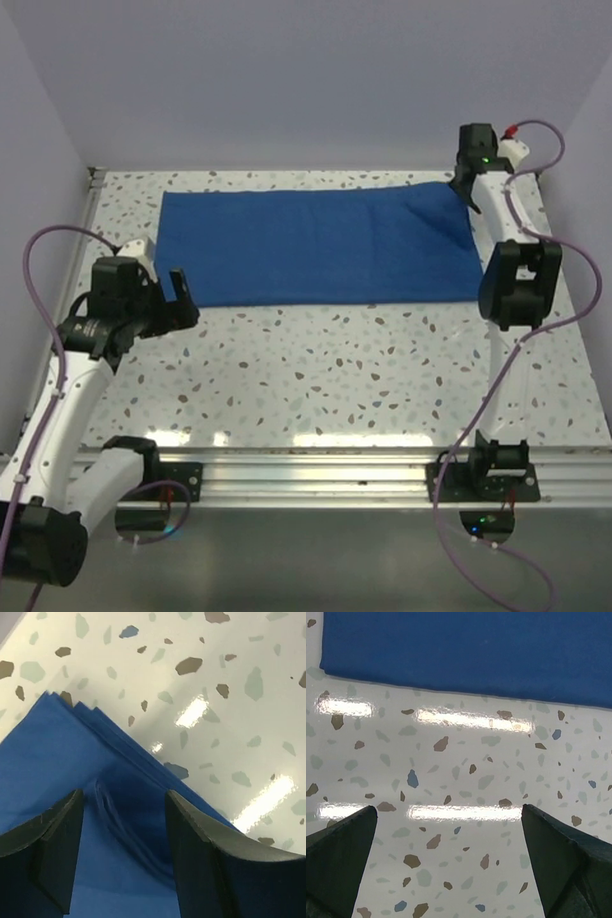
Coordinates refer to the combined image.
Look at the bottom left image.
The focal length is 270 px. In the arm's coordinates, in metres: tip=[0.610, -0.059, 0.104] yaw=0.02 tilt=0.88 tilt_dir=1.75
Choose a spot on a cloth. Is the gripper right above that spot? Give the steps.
Cloth: at (38, 774)
Where the gripper would land: (142, 785)
Offset right in the image ≈ -0.093 m
Offset up in the image ≈ 0.008 m
Image right, in the arm's axes = (cos(yaw), sin(yaw)) = (cos(0.02), sin(0.02)) = (1.000, 0.020)
Image up, in the arm's axes = (-sin(yaw), cos(yaw)) = (-0.020, 1.000)
Move = offset right × image right + offset up × image up = -0.093 × (1.000, 0.020) + 0.008 × (-0.020, 1.000) = (-0.093, 0.006) m
Goal = tip + move = (0.610, -0.059) + (-0.093, 0.006) = (0.517, -0.053) m
Distance to move = √((-0.093)² + 0.006²) = 0.093 m
Lined up (within 0.02 m)? 0.093 ≥ 0.02, so no
